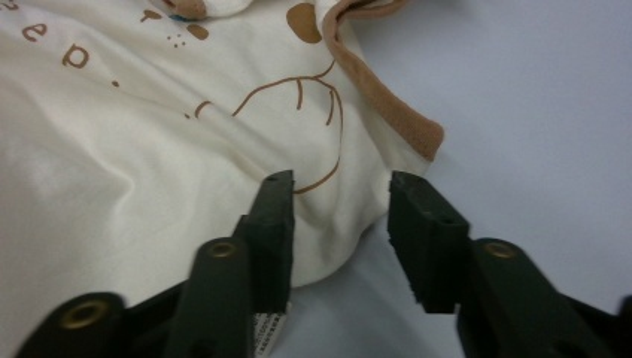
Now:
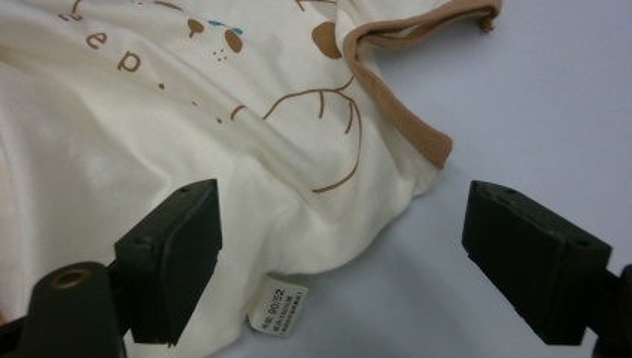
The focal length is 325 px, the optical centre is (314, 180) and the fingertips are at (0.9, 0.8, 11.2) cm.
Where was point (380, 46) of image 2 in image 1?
[361, 19]
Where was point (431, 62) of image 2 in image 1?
[418, 38]
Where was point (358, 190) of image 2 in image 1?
[341, 188]
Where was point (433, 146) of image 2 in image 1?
[422, 136]
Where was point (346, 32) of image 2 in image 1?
[326, 10]
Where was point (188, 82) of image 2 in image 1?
[144, 78]
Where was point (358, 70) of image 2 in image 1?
[339, 53]
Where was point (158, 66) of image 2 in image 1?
[109, 60]
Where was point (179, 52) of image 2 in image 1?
[132, 43]
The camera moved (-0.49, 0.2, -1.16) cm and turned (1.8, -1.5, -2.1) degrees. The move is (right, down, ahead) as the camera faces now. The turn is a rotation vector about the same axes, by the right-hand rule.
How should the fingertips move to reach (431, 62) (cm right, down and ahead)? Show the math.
Match in image 1: (418, 38)
Lens distortion: small
Corrected for the turn = (418, 38) rotated by (-1.8, 1.5, 2.1) degrees = (431, 53)
Parallax in y = 53 - 62 = -9 px, too small to triangulate
Estimated depth: about 15.9 cm
Right of the camera = (x - centre x) * depth / focal length = (431 - 314) * 15.9 / 325 = 5.7 cm
Down from the camera = (y - centre y) * depth / focal length = (62 - 180) * 15.9 / 325 = -5.8 cm
Offset = (right, down, depth) - fingertips = (5.7, -5.8, 15.9) - (0.9, 0.8, 11.2) = (4.8, -6.6, 4.7) cm
Between the fingers? no
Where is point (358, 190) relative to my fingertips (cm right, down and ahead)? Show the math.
Match in image 1: (341, 188)
Lens distortion: small
Corrected for the turn = (341, 188) rotated by (-1.8, 1.5, 2.1) degrees = (349, 199)
Parallax in x = 349 - 358 = -9 px, too small to triangulate
Estimated depth: about 12.4 cm
Right of the camera = (x - centre x) * depth / focal length = (358 - 314) * 12.4 / 325 = 1.7 cm
Down from the camera = (y - centre y) * depth / focal length = (190 - 180) * 12.4 / 325 = 0.4 cm
Offset = (right, down, depth) - fingertips = (1.7, 0.4, 12.4) - (0.9, 0.8, 11.2) = (0.8, -0.4, 1.2) cm
Between the fingers? maybe
